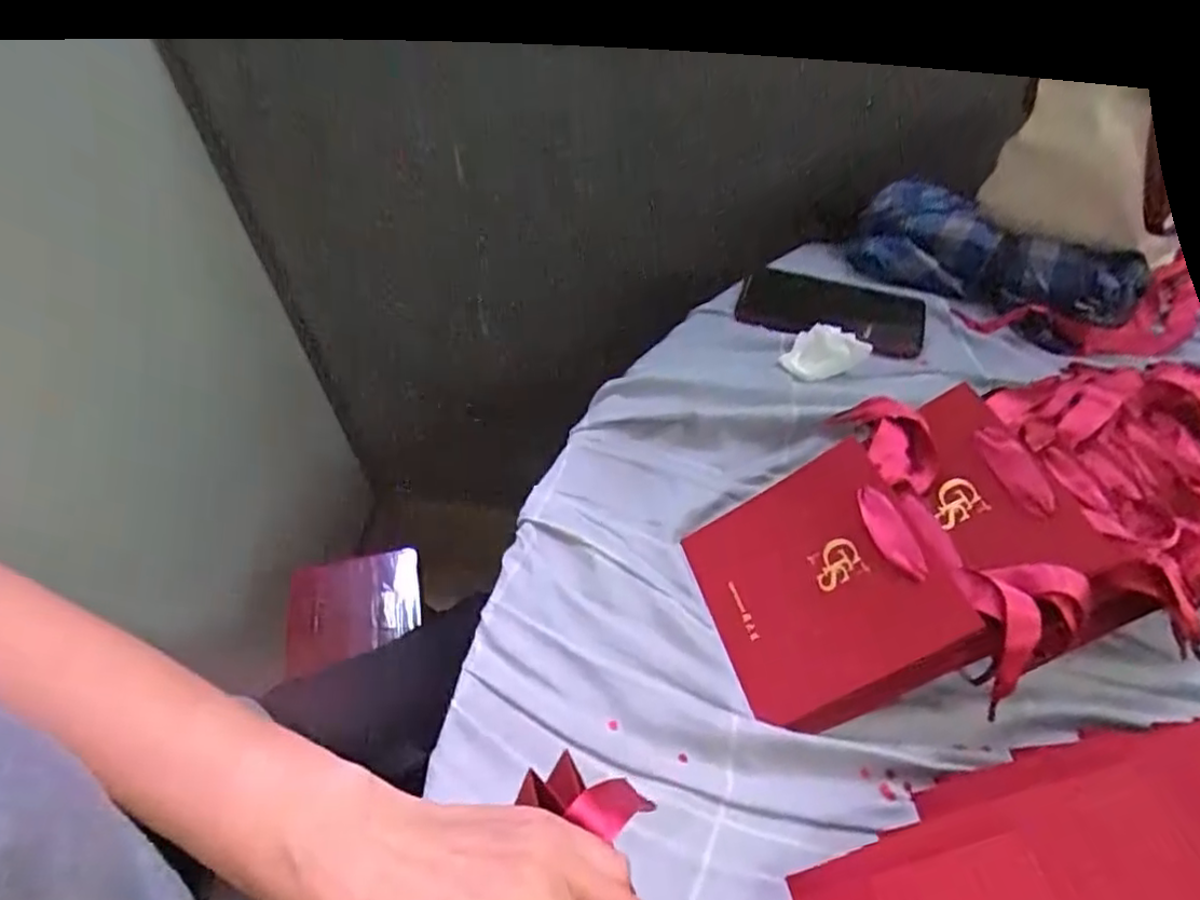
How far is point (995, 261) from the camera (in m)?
0.605
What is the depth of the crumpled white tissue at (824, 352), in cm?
58.2
